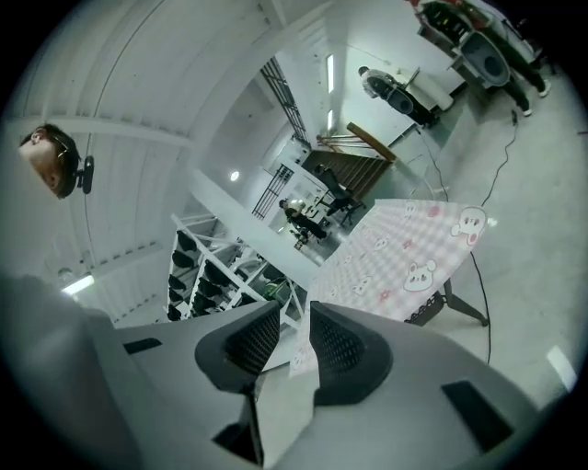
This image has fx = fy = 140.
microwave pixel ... can't see any microwave
Euclidean distance the tablecloth at pixel (405, 247) to point (347, 191) ... 80.4 inches
camera depth of point (382, 204) ... 26.3 inches
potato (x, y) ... not visible
